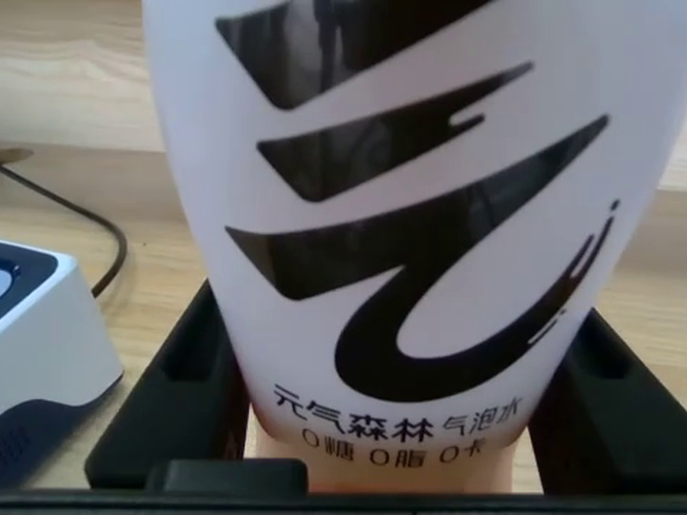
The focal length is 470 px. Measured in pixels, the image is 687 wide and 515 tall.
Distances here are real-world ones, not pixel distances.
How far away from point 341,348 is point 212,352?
3.5 centimetres

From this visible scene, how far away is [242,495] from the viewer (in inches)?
2.19

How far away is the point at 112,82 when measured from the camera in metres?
0.422

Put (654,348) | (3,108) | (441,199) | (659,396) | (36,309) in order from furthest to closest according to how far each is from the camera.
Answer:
(3,108) > (654,348) > (36,309) > (659,396) > (441,199)

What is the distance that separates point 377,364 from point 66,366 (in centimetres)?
15.6

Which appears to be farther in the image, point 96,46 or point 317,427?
point 96,46

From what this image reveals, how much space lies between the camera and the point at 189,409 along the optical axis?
74 millimetres

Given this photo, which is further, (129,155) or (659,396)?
(129,155)

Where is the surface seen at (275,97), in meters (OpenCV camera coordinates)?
(-0.007, -0.016, 0.047)

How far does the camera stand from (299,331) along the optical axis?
65mm

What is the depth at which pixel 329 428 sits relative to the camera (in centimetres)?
7.4

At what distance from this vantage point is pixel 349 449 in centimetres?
7.6

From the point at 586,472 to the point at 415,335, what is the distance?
3.8 centimetres

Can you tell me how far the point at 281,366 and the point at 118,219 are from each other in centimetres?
31.5

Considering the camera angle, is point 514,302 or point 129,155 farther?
point 129,155

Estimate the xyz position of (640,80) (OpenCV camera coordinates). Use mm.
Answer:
(30, -18, 47)

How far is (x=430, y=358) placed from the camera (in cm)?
6.4

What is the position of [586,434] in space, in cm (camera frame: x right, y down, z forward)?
(3.8, 2.8, 7.2)

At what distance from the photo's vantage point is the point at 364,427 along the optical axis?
72 mm

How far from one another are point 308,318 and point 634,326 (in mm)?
239

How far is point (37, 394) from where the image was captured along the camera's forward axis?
16.3 cm

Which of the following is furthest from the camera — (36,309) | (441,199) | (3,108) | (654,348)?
(3,108)
